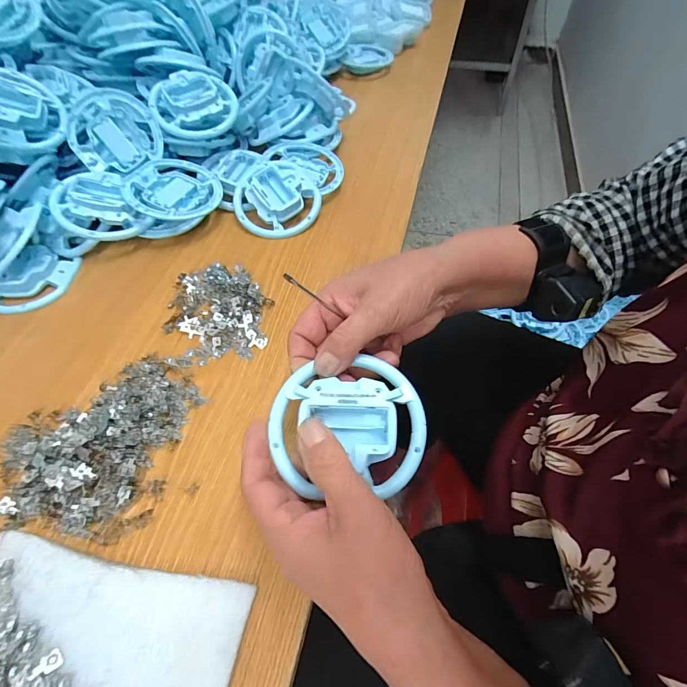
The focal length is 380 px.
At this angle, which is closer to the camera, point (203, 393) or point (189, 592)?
point (189, 592)

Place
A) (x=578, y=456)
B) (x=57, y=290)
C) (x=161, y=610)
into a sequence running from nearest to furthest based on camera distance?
(x=161, y=610) → (x=578, y=456) → (x=57, y=290)

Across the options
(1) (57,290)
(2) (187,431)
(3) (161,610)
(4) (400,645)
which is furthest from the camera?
(1) (57,290)

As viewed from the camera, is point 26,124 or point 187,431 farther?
point 26,124

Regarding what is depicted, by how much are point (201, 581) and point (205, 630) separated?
0.093ft

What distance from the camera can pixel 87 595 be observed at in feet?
0.806

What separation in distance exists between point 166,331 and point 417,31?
2.588 ft

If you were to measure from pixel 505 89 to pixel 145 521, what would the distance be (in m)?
2.639

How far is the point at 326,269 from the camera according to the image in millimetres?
433

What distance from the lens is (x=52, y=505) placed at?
282 mm

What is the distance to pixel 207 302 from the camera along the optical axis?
403 mm

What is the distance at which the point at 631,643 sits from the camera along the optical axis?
186mm

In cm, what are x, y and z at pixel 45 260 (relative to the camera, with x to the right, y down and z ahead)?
(-32.5, -8.9, 43.2)

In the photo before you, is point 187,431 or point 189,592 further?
point 187,431

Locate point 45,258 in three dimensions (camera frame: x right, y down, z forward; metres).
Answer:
(-0.325, -0.091, 0.433)

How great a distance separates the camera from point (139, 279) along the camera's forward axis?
17.48 inches

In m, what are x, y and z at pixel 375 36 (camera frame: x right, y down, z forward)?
(0.063, -0.578, 0.750)

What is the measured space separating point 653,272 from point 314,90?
460mm

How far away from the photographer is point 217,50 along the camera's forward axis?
0.580 metres

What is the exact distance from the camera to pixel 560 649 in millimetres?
184

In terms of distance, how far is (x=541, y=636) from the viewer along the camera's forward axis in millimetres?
207

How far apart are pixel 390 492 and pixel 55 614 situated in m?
0.230

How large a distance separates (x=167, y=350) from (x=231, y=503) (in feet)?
0.556
